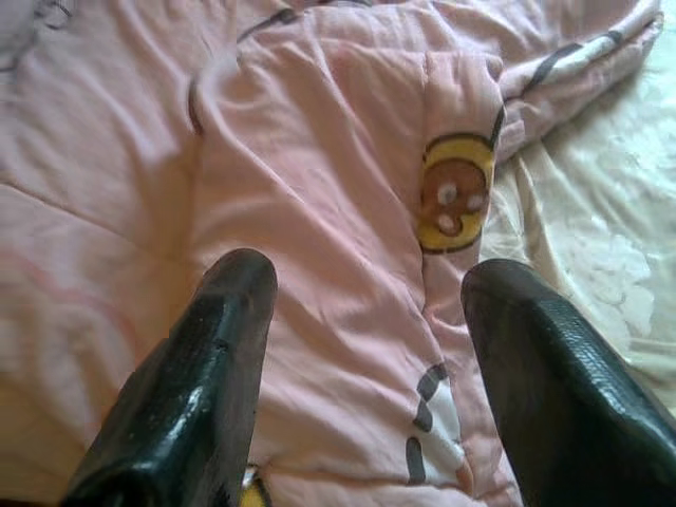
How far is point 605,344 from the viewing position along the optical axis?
64 millimetres

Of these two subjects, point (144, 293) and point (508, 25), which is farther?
point (508, 25)

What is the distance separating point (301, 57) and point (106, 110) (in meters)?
0.160

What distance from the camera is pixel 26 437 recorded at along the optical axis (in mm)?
246

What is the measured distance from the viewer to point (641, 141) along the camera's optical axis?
42.4 centimetres

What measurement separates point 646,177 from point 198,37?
1.422 feet

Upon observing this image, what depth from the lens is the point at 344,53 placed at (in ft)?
0.862

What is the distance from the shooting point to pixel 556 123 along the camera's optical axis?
0.390 meters

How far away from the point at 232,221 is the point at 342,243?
60 millimetres

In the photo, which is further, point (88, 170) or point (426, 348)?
point (88, 170)

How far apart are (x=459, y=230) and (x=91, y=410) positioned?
0.791 feet

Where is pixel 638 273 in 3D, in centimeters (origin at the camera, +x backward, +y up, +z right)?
(-34.2, -1.6, 24.4)

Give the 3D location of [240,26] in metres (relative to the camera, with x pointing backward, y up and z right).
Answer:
(-0.388, 0.207, -0.090)

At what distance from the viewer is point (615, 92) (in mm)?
456

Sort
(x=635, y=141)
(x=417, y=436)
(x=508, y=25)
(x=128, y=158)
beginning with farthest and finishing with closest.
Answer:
(x=635, y=141) → (x=508, y=25) → (x=128, y=158) → (x=417, y=436)

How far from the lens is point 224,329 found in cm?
6.7

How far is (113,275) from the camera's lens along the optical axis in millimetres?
263

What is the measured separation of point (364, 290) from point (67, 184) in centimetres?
21.2

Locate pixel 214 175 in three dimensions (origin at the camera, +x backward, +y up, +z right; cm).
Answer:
(-23.9, 4.3, -6.9)

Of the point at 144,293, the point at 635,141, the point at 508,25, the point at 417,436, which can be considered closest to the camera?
the point at 417,436

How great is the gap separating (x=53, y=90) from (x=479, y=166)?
1.017 feet

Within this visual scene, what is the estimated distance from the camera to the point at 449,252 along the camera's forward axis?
26.4 cm

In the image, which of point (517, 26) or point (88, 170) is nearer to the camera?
point (88, 170)
